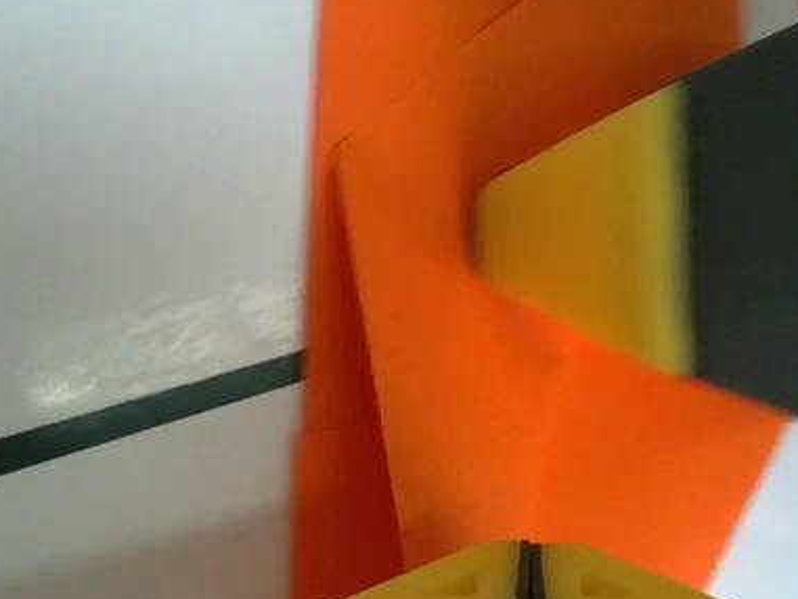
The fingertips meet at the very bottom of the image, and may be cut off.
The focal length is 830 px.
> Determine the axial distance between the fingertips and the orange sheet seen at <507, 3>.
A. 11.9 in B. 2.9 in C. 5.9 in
B. 2.9 in
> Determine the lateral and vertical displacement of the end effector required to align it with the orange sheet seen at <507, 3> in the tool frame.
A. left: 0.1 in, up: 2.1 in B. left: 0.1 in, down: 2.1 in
A. left: 0.1 in, up: 2.1 in
